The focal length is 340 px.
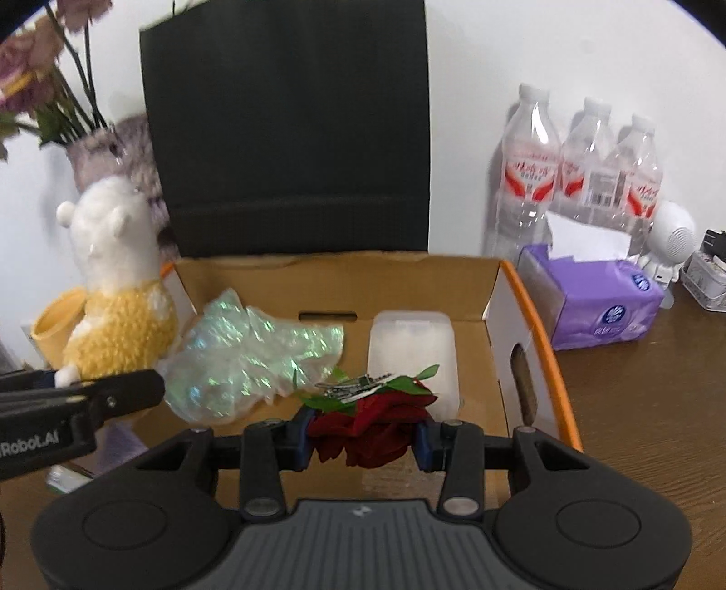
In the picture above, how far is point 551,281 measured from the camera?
25.8 centimetres

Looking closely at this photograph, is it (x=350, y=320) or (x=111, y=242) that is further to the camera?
(x=350, y=320)

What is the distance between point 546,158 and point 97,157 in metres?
0.465

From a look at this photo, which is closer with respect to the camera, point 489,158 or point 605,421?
point 605,421

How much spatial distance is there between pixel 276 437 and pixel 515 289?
21.7 cm

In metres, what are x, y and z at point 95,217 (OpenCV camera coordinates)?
(-0.140, -0.058, 0.129)

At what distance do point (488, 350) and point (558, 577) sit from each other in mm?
267

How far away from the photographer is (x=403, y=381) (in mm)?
124

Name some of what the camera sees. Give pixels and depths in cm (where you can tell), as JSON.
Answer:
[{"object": "crumpled iridescent plastic bag", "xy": [245, 359], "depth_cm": 24.1}, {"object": "purple tissue pack", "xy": [604, 309], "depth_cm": 24.5}, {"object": "translucent white container", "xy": [411, 354], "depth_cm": 23.4}, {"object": "silver hair clip", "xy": [352, 386]}]

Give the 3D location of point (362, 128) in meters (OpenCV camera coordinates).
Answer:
(0.000, -0.148, 0.220)

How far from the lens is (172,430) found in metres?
0.241

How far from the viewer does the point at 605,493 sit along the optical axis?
1.97 inches

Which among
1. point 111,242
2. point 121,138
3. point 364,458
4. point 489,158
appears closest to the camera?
point 364,458

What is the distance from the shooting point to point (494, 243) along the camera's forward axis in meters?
0.365

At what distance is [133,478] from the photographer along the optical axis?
0.182ft

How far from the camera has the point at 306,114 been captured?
0.714 ft

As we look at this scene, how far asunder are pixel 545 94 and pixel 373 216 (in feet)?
0.718

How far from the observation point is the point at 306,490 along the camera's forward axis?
206 mm
